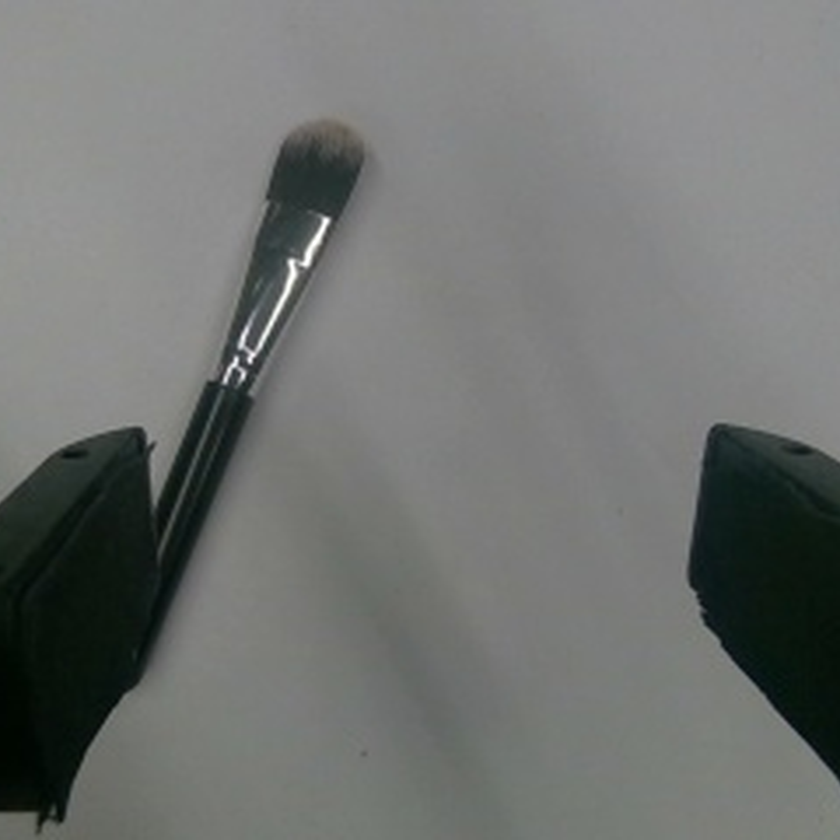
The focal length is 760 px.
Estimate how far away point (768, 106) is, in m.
0.199
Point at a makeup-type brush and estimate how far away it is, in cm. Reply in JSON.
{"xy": [316, 166], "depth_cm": 17.9}
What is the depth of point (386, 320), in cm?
18.8
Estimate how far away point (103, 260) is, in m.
0.182
